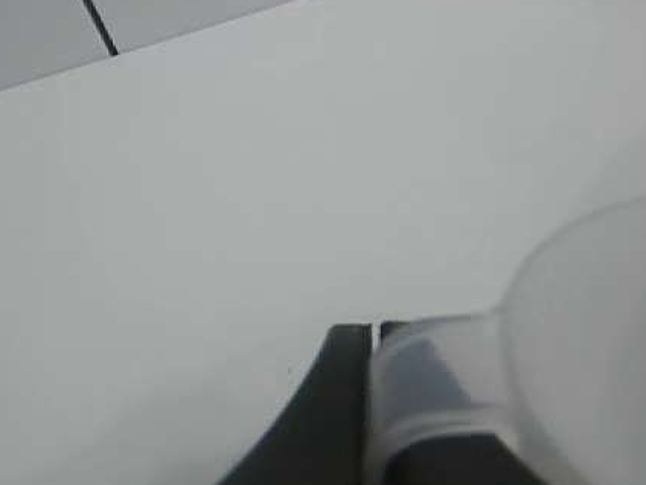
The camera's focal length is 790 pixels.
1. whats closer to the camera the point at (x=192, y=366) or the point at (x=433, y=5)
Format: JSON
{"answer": "point at (x=192, y=366)"}
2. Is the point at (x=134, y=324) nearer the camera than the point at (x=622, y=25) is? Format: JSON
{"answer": true}
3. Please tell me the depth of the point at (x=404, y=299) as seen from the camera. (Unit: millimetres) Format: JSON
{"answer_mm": 220}
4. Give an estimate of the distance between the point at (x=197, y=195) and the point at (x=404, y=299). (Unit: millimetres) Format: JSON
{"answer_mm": 91}
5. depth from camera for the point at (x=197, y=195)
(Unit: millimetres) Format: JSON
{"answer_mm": 274}
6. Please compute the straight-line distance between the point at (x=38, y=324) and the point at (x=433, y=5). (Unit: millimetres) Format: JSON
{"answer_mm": 198}
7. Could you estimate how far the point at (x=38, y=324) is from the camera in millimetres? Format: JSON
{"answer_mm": 248}
